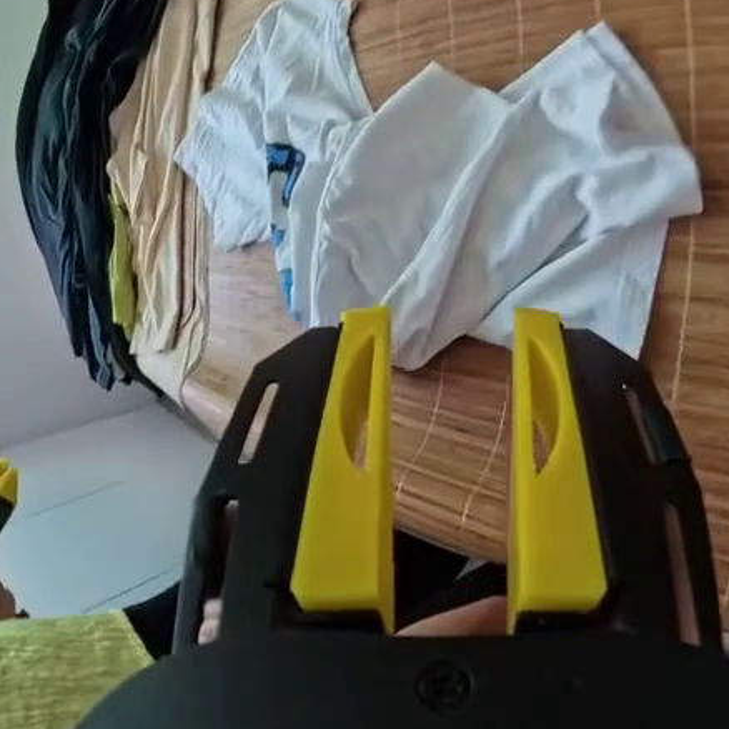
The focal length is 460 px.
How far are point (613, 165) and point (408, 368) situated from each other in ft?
0.751

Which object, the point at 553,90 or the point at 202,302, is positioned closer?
the point at 553,90

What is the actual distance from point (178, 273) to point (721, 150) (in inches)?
28.55

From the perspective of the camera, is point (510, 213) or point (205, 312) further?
point (205, 312)

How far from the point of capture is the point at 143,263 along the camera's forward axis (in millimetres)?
767

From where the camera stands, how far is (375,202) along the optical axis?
14.27 inches

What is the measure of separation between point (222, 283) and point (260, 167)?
18.1 cm

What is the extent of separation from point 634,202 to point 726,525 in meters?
0.213

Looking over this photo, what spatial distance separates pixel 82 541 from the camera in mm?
1233

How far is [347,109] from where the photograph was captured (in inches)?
15.59

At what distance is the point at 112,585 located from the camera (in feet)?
3.584

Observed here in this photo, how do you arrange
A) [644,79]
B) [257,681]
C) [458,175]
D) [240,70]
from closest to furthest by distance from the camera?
[257,681] → [644,79] → [458,175] → [240,70]

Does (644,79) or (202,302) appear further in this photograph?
(202,302)

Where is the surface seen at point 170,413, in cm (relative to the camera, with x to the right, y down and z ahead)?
(-93.7, 23.9, 215.8)

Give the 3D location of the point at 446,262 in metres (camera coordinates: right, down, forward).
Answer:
(0.060, -0.077, 0.335)

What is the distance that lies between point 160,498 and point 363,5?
1.539m

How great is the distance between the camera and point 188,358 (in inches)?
28.14

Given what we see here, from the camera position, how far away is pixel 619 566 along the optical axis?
0.193ft

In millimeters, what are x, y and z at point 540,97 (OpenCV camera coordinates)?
(112, -180, 262)

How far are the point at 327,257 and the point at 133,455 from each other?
1699 mm

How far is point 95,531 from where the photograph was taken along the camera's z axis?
128.2 cm

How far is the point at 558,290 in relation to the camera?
286 mm

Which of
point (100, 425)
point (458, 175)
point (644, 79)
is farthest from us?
point (100, 425)
